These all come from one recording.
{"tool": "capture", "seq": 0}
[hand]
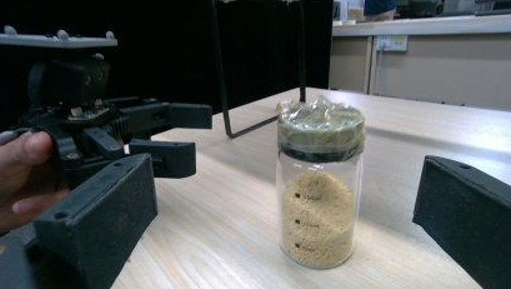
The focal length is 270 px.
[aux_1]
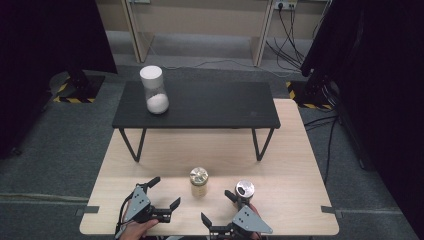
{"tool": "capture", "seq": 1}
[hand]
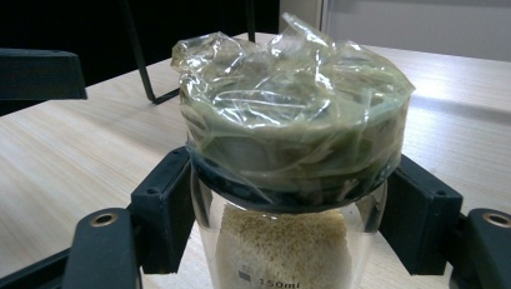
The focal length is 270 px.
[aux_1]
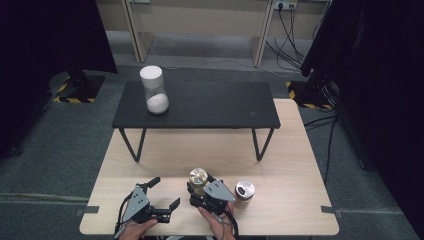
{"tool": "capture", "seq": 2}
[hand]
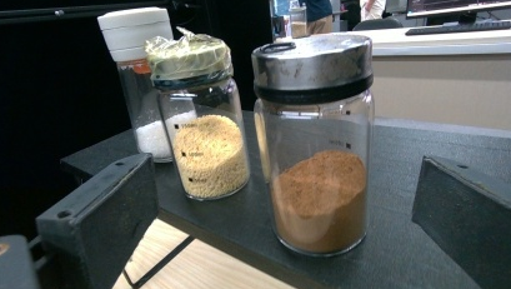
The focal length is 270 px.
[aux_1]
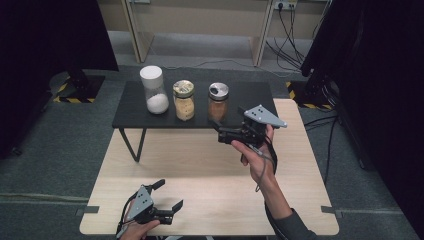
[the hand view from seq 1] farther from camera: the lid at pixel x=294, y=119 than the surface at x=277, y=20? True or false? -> false
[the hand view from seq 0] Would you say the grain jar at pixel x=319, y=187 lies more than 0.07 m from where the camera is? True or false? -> true
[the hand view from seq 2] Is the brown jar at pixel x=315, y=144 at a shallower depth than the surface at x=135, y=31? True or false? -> true
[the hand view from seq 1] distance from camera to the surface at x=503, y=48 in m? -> about 1.19 m
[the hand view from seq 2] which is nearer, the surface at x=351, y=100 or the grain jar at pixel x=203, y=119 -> the surface at x=351, y=100
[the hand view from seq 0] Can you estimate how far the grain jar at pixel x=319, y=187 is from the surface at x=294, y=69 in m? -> about 1.50 m
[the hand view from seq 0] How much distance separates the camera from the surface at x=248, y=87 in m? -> about 1.62 m
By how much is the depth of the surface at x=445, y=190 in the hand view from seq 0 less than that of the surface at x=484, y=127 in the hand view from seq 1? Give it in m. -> 0.17 m
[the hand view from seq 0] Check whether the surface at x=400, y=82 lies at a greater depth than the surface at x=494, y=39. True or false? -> true
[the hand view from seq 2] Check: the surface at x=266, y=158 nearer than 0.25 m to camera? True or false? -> true
